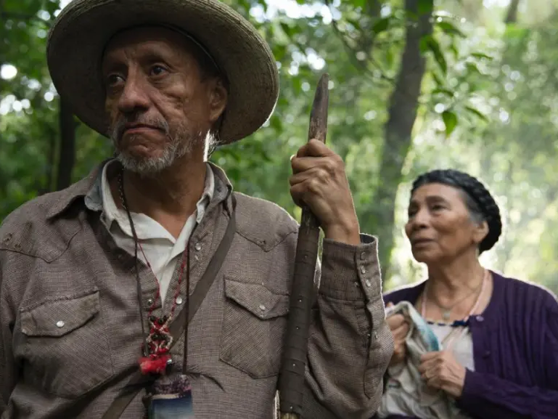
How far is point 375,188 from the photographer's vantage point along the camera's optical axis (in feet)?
30.0

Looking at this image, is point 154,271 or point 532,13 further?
point 532,13

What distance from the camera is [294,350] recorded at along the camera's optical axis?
2.33m

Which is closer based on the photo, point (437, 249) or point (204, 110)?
point (204, 110)

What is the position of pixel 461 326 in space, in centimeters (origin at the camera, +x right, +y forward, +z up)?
(98, 369, -63)

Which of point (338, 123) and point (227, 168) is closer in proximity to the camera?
point (227, 168)

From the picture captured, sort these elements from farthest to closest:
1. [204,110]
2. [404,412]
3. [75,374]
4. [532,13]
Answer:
[532,13]
[404,412]
[204,110]
[75,374]

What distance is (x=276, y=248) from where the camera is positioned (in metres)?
2.66

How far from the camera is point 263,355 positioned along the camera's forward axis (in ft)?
7.89

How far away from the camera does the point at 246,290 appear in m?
2.45

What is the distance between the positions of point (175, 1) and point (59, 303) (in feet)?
3.75

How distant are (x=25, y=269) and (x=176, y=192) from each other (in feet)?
2.09

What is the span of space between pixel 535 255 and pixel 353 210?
51871 mm

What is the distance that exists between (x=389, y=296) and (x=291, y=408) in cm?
194

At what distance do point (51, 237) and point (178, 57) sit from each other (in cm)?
83

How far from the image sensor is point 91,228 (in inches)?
97.1

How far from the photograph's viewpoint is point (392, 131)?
358 inches

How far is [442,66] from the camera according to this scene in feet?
12.3

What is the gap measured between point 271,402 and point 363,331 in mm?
409

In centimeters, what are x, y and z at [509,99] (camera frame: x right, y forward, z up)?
(763, 2279, 366)

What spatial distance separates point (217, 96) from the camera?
2.82 meters

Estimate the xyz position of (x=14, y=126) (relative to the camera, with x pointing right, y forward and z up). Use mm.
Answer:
(-4980, 12682, 1560)

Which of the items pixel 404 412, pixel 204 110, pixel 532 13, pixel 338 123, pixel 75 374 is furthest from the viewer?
pixel 532 13
